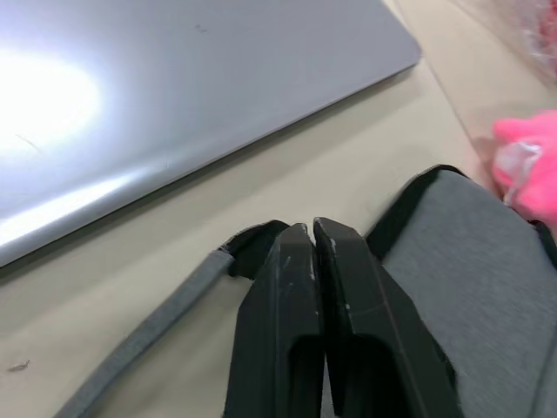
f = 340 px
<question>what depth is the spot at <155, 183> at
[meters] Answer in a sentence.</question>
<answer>The camera sees the spot at <155, 183> at a depth of 0.127 m.</answer>
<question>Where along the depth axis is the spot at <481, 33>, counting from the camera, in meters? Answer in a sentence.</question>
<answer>The depth of the spot at <481, 33> is 0.314 m.</answer>
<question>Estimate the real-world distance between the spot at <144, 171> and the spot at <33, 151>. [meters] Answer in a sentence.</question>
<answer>Between the spot at <144, 171> and the spot at <33, 151>, the distance is 0.035 m.</answer>
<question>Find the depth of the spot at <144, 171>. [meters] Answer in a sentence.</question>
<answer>The spot at <144, 171> appears at a camera distance of 0.126 m.</answer>
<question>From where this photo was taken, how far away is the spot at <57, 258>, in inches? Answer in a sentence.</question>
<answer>The spot at <57, 258> is at a depth of 4.4 in.</answer>
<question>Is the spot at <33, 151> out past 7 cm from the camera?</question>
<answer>Yes.</answer>
